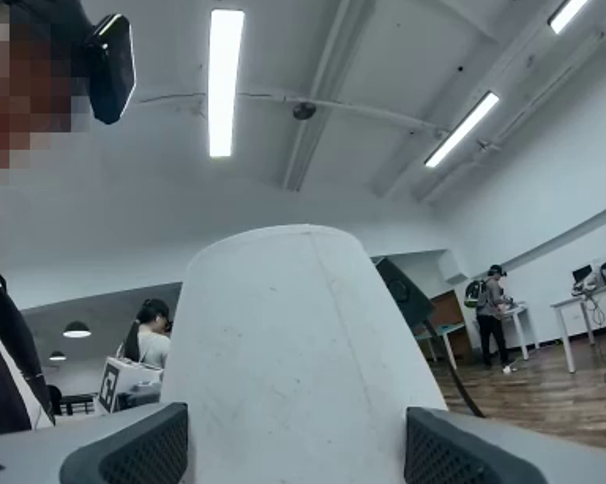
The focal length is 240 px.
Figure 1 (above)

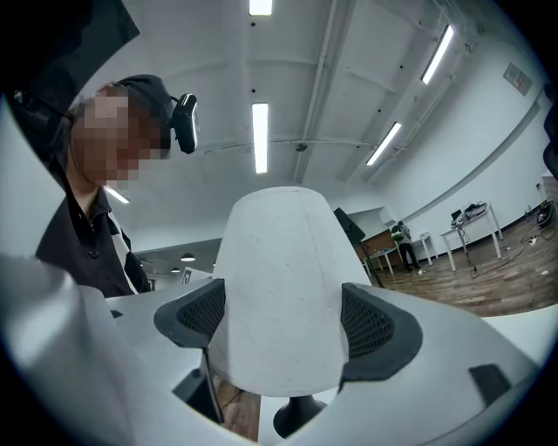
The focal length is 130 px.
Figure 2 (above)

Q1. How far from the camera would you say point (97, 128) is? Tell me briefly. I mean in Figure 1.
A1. The depth of point (97, 128) is 2.22 meters.

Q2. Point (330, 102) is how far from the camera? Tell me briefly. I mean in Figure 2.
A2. Point (330, 102) sits 1.80 meters from the camera.

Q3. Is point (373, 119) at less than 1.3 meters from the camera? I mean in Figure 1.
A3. No

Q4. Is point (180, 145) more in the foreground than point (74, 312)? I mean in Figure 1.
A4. Yes

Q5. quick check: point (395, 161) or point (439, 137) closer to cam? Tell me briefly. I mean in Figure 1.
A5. The nearer to the camera, of point (395, 161) and point (439, 137), is point (439, 137).

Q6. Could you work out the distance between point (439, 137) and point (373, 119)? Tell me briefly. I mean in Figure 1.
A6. In the real scene, point (439, 137) and point (373, 119) are separated by 0.97 meters, point to point.

